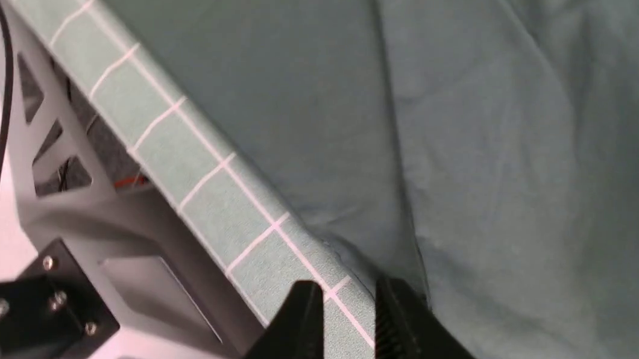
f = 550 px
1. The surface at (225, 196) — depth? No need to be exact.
Roughly 32 cm.
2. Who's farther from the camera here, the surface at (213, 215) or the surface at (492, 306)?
The surface at (213, 215).
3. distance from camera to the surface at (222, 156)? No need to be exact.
Roughly 32 cm.
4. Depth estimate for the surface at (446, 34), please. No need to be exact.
Roughly 28 cm.
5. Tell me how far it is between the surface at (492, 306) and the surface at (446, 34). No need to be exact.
Roughly 14 cm.
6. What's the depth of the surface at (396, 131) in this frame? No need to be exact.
Roughly 29 cm.
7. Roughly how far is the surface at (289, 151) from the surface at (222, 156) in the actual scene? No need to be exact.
Roughly 4 cm.
